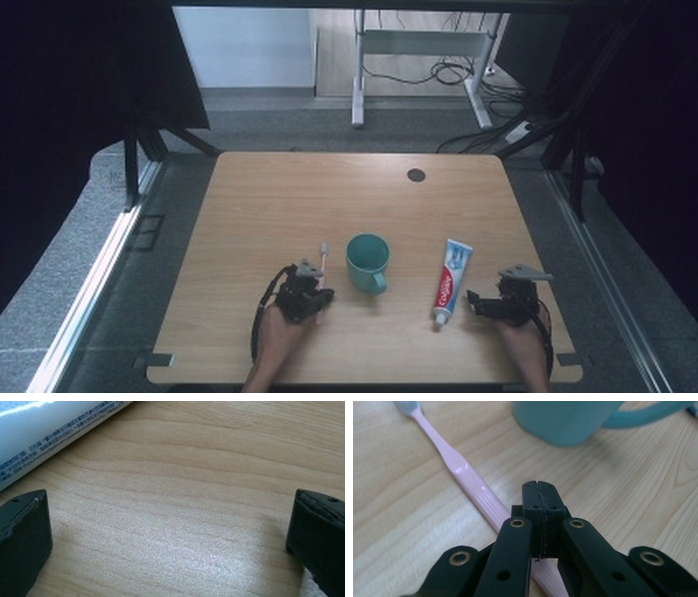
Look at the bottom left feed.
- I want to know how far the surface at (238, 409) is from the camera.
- 13.4 cm
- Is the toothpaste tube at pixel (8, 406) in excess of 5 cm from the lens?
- yes
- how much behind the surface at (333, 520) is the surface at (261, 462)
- 4.8 cm
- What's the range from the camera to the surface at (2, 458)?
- 8.9 cm
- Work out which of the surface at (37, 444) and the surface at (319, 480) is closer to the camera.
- the surface at (37, 444)
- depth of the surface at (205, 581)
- 9.9 cm
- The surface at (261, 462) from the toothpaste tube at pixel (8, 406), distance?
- 10.5 cm
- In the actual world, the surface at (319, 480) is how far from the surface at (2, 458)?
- 12.7 cm
